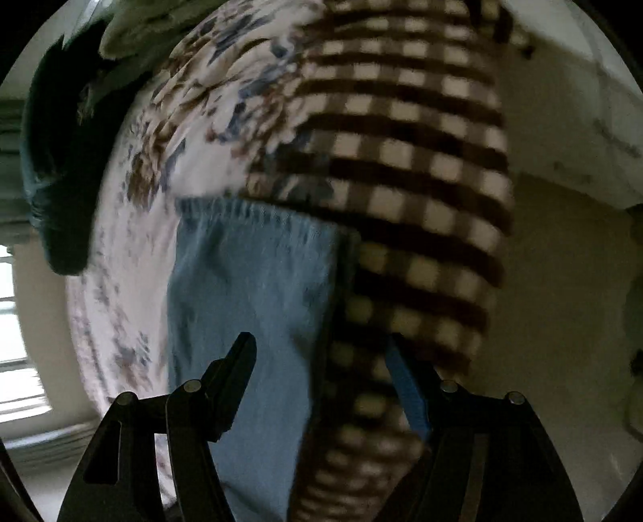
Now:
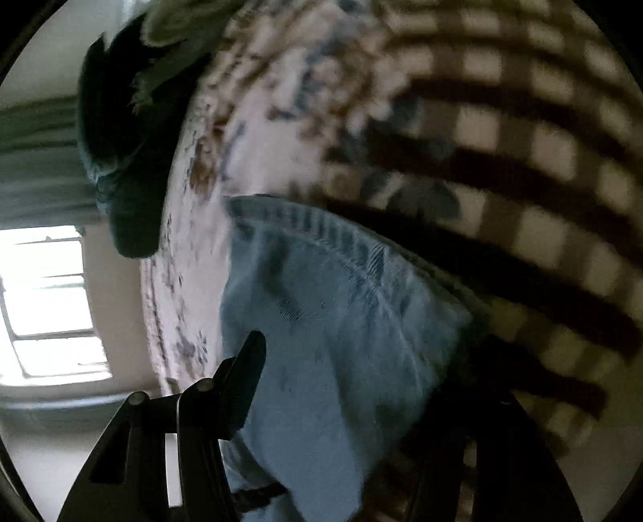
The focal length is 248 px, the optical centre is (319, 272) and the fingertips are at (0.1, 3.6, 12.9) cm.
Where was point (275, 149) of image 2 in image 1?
[213, 164]
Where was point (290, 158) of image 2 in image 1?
[224, 171]
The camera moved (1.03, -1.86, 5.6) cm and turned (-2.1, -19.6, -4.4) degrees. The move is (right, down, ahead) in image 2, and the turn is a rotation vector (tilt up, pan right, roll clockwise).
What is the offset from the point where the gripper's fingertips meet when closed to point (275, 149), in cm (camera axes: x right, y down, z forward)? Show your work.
Same point in image 1: (213, 164)
Lens distortion: too large to triangulate
Estimated depth ≈ 18.2 cm
Right of the camera ≈ -3.6 cm
Down from the camera ≈ -10.0 cm
From the fingertips = (right, down, depth) - fingertips = (-3.6, -10.0, 18.2) - (0.1, 3.6, 12.9) = (-3.7, -13.6, 5.3) cm
Between the fingers? no
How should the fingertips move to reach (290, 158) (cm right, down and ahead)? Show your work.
Same point in image 1: (224, 171)
Lens distortion: too large to triangulate
Estimated depth ≈ 16.7 cm
Right of the camera ≈ -2.1 cm
Down from the camera ≈ -8.3 cm
From the fingertips = (right, down, depth) - fingertips = (-2.1, -8.3, 16.7) - (0.1, 3.6, 12.9) = (-2.2, -11.9, 3.8) cm
Between the fingers? no
